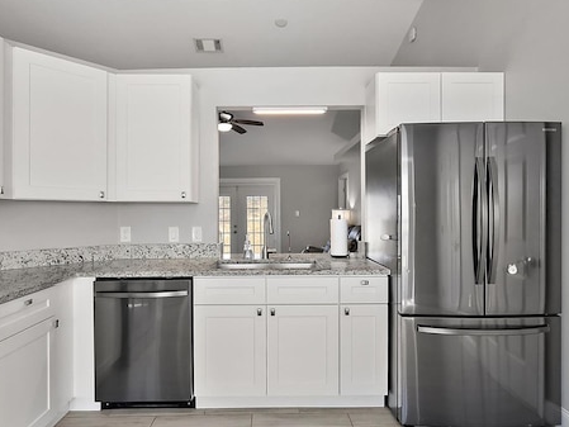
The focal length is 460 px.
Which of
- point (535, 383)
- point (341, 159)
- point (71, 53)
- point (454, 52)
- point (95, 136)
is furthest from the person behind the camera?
point (341, 159)

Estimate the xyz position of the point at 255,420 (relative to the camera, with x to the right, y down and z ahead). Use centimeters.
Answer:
(-18, 123, 277)

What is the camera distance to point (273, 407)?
2926mm

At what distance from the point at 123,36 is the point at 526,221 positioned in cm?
361

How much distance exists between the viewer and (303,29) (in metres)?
4.20

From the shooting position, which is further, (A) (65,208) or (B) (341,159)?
(B) (341,159)

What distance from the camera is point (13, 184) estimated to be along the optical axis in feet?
8.78

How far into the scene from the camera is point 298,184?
10.5 meters

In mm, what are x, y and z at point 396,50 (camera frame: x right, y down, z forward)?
(1101, -1620, 4616)

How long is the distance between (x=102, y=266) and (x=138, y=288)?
18.6 inches

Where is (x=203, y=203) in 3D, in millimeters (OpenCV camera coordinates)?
(-647, -81, 3655)

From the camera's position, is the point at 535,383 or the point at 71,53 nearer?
the point at 535,383

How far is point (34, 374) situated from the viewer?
2.33m

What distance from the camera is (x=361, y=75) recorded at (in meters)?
3.71

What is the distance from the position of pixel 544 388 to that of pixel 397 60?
3.27 meters

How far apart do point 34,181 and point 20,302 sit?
0.90 m

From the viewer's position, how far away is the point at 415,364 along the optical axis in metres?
2.64

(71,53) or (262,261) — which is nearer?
(262,261)

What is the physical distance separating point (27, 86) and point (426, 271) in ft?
8.51

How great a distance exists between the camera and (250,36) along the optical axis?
421 cm

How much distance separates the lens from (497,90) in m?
3.14

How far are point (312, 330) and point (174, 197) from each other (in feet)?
4.34

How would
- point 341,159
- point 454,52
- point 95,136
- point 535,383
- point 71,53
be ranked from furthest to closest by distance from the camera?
point 341,159 > point 71,53 > point 454,52 > point 95,136 > point 535,383
